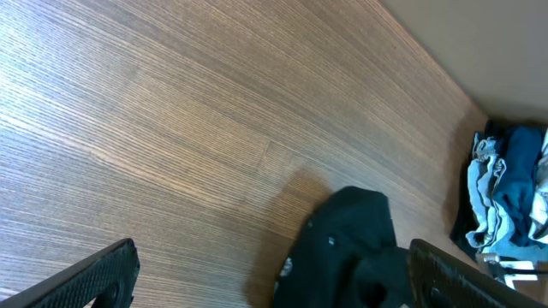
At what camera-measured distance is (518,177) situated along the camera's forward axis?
18.90 inches

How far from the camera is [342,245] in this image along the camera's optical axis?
0.340 meters

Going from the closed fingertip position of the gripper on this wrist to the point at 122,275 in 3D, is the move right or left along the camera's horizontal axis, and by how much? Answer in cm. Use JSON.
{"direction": "left", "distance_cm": 4.6}

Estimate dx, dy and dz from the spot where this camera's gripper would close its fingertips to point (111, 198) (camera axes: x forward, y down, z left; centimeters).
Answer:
(17.0, 0.9, 15.5)

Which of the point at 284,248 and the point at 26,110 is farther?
the point at 284,248

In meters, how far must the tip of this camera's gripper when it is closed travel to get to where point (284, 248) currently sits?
0.277

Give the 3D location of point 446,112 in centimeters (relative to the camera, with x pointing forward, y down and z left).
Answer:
(52.4, -8.1, -32.7)

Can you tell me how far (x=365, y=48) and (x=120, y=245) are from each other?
0.427 m

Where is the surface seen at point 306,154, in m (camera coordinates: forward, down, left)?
(0.372, -0.001, -0.043)

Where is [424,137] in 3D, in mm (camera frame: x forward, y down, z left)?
(493, -31, -267)

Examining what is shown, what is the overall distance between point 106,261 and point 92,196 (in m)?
0.218

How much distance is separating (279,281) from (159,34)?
1.034ft

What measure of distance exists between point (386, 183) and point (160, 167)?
0.341 metres

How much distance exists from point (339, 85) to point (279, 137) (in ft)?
0.411

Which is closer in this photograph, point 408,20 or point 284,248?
point 284,248

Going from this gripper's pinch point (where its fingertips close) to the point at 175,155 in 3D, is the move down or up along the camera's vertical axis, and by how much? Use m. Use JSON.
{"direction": "up", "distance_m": 0.033}

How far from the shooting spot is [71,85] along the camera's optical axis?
0.815ft

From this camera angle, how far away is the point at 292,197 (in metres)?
0.362

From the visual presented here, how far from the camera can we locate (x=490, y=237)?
0.495 meters

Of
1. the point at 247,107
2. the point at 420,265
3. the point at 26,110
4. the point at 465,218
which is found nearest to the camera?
the point at 420,265

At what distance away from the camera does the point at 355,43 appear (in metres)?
0.412

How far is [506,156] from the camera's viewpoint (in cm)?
50.3

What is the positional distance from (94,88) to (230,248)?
0.217 m

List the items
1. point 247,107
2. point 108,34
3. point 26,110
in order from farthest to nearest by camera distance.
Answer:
point 247,107 → point 108,34 → point 26,110

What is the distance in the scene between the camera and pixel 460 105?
546 millimetres

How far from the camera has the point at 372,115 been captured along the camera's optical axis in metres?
0.430
